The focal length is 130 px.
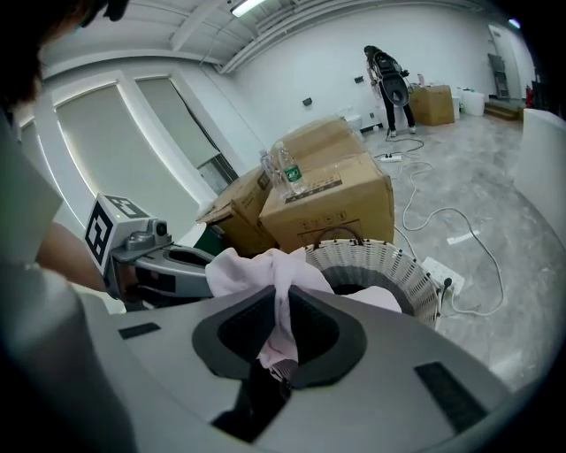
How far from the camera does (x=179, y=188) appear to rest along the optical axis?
3.994 feet

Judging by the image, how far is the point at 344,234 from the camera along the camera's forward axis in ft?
1.808

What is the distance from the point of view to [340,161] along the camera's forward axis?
618 millimetres

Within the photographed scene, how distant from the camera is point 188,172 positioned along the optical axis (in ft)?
3.735

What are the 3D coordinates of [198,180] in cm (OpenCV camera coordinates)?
(-89.0, -42.4, 121.4)

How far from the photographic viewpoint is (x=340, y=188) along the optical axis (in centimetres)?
44.9

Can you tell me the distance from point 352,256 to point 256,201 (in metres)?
0.735

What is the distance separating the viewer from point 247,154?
198.3 centimetres

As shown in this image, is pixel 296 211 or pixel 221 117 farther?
pixel 221 117

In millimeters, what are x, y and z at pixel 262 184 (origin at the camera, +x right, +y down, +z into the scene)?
(-181, -302, 1047)

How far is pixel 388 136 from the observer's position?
159.7 centimetres

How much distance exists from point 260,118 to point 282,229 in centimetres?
304.5

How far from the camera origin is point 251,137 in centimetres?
217.0

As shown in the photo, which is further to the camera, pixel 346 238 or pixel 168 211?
pixel 168 211

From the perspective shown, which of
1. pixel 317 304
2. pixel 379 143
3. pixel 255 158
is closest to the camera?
pixel 317 304

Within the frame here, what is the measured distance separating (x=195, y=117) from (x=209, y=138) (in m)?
0.399

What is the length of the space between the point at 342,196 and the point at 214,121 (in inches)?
81.44

